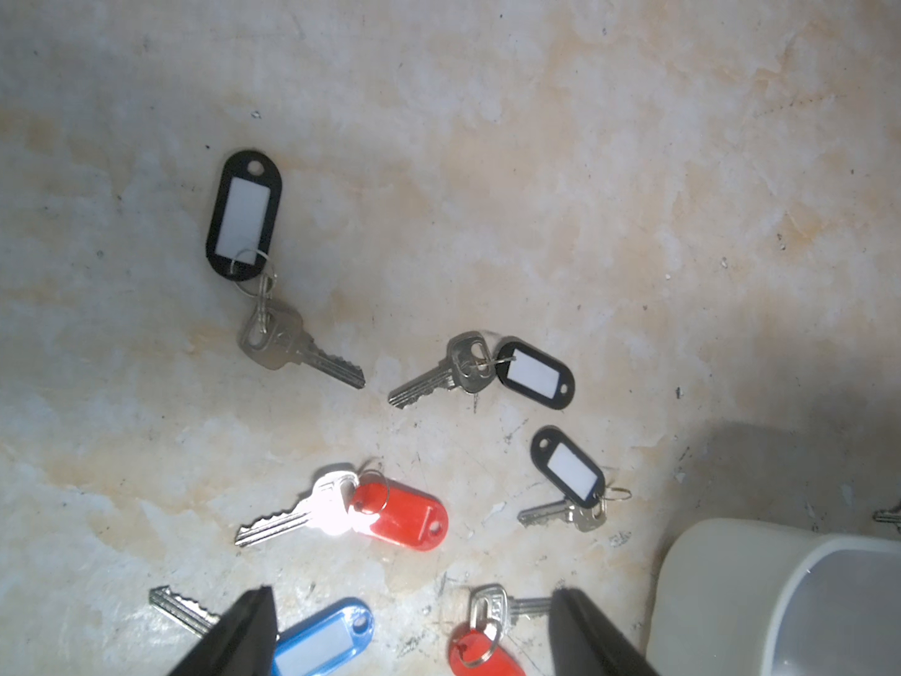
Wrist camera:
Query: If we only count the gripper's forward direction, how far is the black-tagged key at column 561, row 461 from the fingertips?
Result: Around 11 cm.
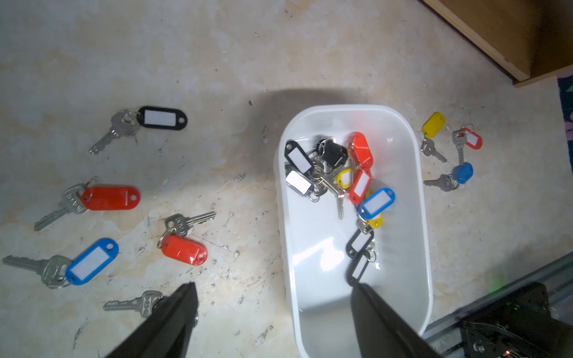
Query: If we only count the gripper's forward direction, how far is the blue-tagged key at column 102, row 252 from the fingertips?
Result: Around 8 cm.
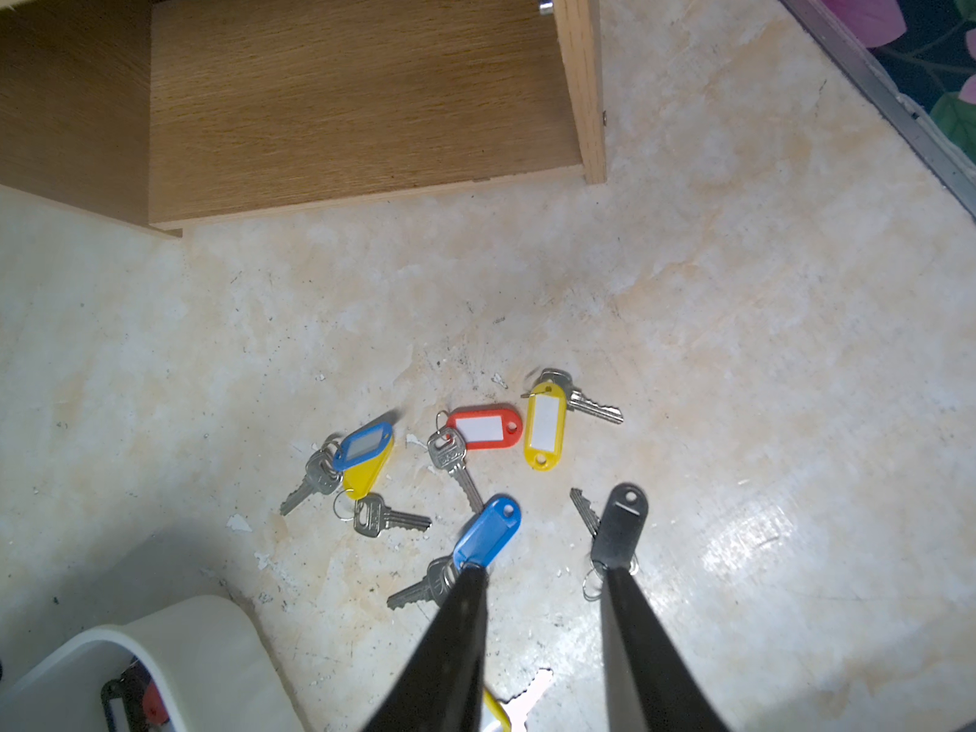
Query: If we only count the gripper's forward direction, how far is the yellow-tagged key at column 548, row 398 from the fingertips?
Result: Around 15 cm.
